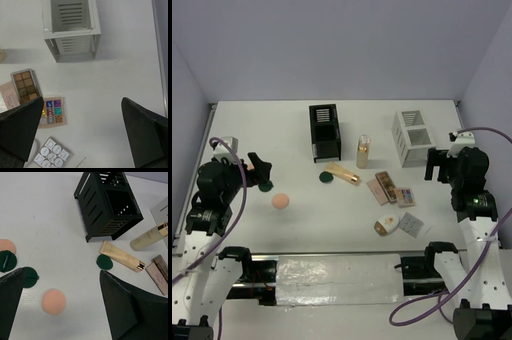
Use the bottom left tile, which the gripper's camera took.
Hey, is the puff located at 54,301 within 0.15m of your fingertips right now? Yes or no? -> no
